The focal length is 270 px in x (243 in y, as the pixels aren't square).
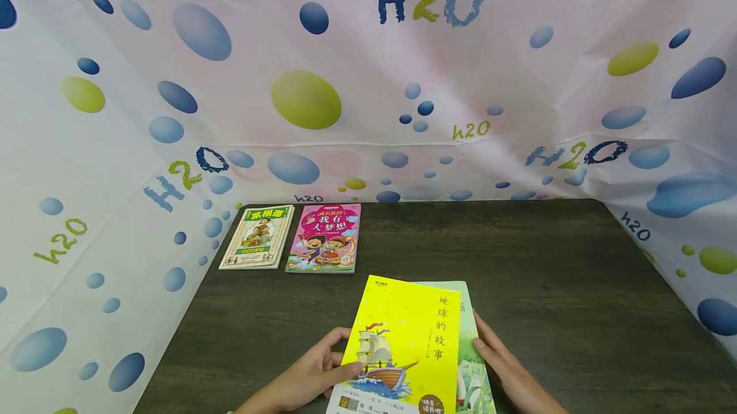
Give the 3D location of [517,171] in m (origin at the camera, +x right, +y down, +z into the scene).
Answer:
(0.349, -0.091, 0.638)

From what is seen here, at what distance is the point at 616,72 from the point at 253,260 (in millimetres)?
793

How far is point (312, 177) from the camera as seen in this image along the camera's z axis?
0.68 m

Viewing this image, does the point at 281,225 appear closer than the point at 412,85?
No

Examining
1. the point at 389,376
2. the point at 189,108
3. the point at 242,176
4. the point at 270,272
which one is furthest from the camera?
the point at 242,176

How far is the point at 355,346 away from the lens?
42.3 cm

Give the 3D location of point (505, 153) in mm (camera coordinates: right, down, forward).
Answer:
(294, -128, 587)

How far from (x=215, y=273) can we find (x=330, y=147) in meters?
0.42

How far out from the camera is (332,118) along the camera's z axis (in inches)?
19.80

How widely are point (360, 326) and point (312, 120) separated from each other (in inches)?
16.26

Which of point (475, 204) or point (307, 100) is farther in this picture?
point (475, 204)

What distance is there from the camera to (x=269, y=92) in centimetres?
46.5

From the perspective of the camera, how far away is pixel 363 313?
1.510 ft

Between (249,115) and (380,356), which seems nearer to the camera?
(380,356)

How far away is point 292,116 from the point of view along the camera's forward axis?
0.50 m

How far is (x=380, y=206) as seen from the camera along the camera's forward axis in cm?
76.2

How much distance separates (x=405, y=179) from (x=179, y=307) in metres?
0.61

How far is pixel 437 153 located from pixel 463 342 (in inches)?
15.35

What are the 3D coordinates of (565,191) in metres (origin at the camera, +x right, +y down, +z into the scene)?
(0.511, -0.042, 0.706)

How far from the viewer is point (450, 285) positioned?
49.0 centimetres

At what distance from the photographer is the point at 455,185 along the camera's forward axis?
0.68 meters

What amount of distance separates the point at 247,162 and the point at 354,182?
0.26 metres

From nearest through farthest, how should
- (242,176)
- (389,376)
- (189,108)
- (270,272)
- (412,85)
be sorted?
1. (389,376)
2. (412,85)
3. (189,108)
4. (270,272)
5. (242,176)
